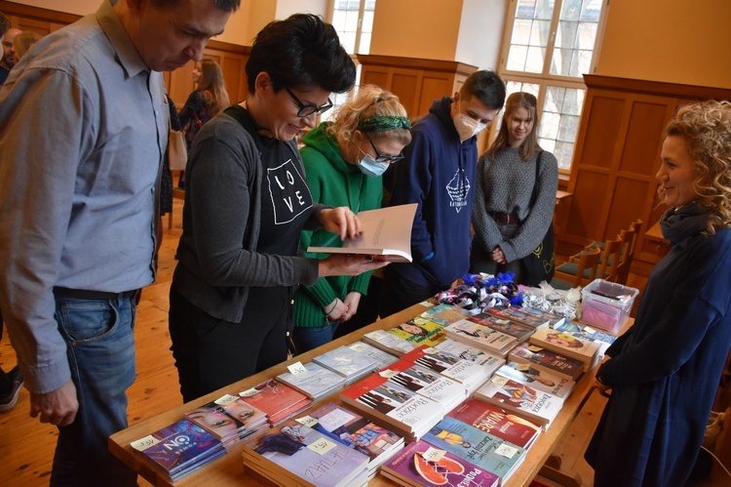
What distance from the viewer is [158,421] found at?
1190 millimetres

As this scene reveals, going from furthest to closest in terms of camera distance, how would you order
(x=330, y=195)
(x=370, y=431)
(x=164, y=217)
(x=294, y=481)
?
(x=164, y=217), (x=330, y=195), (x=370, y=431), (x=294, y=481)

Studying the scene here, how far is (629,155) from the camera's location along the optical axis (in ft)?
20.2

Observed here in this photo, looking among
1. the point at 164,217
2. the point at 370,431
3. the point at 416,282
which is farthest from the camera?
the point at 164,217

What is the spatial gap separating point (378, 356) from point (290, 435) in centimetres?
52

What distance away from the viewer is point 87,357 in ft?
3.76

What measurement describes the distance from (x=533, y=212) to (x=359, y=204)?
114 centimetres

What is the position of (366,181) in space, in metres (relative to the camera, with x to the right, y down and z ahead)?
(0.01, -0.25, 2.12)

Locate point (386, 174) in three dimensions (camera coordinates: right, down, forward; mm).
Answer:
(99, -327, 2510)

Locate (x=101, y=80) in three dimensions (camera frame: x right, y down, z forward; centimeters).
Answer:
(-51, -32, 103)

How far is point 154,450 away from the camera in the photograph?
1.07m

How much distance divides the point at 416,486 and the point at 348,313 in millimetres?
1020

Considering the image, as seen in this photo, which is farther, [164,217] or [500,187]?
[164,217]

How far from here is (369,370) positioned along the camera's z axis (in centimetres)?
152

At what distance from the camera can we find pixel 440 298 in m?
2.18

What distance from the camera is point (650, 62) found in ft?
19.3

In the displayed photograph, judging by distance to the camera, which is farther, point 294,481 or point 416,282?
point 416,282

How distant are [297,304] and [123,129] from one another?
0.97m

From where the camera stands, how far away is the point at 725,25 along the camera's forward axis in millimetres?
5520

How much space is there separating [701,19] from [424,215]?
5080 mm

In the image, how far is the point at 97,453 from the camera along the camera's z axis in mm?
1229

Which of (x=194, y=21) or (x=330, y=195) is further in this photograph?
(x=330, y=195)

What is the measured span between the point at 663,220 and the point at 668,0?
17.2 feet
